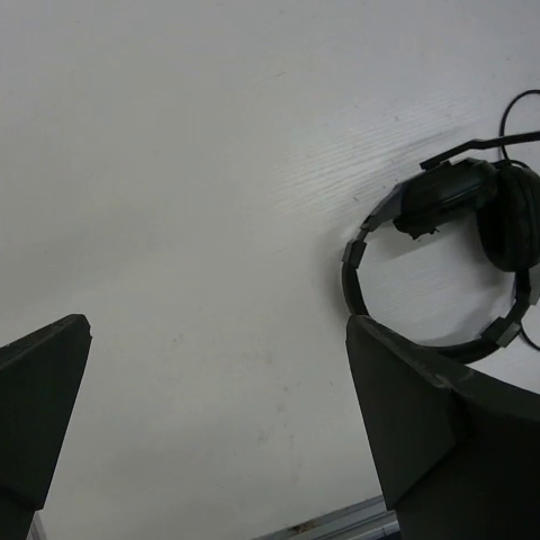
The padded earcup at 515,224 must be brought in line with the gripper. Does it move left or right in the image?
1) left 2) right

1)

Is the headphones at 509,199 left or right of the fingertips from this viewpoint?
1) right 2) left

1)

